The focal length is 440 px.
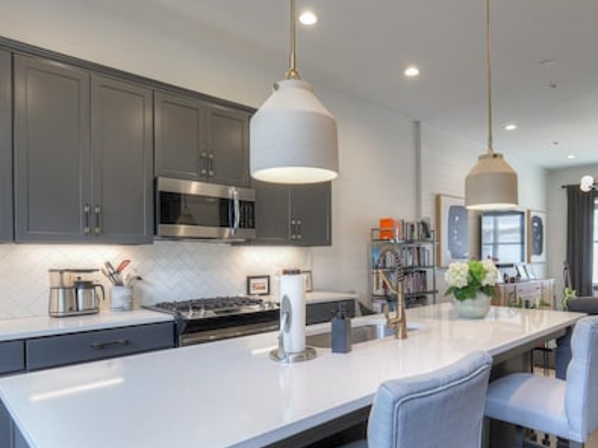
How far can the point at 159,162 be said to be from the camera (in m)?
3.22

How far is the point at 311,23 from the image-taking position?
137 inches

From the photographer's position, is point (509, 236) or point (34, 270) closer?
point (34, 270)

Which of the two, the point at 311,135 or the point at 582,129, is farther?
the point at 582,129

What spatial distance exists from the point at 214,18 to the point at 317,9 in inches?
31.1

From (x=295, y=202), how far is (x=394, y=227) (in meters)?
1.52

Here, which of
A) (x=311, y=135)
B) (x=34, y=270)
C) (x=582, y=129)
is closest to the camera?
(x=311, y=135)

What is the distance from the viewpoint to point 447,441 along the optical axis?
3.16 ft

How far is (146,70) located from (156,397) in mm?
2908

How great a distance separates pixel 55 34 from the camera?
10.4 ft

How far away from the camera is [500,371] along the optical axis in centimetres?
223

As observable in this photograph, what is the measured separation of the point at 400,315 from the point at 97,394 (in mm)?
1269

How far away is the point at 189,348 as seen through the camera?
1.91m

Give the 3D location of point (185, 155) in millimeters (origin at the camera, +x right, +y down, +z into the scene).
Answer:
(-795, -483, 3341)

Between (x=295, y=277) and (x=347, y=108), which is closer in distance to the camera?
(x=295, y=277)

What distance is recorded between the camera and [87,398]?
50.0 inches

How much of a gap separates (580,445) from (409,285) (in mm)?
3508

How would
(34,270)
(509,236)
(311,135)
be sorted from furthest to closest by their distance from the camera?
(509,236) > (34,270) > (311,135)

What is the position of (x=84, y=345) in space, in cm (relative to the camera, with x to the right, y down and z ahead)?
(-117, 68, 253)

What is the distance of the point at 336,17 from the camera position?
338 cm

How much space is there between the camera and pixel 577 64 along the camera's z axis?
3910 millimetres

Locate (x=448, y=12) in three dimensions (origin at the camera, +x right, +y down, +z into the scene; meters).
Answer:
(1.11, -1.53, 3.23)

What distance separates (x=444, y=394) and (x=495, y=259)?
6774 mm
